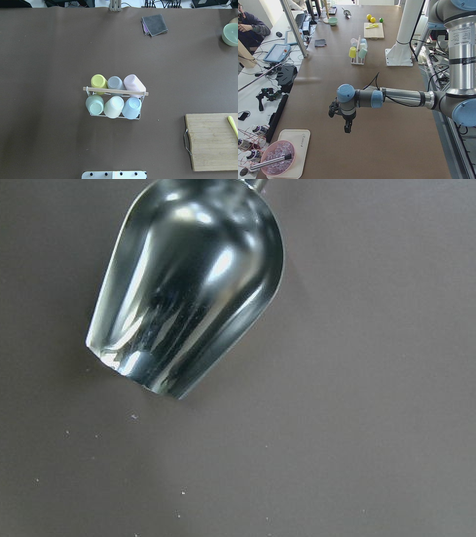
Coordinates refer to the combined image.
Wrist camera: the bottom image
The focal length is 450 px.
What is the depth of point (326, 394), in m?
0.319
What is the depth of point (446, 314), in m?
0.327
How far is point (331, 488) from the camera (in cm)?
32.3
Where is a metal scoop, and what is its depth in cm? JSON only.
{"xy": [185, 316], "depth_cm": 28.0}
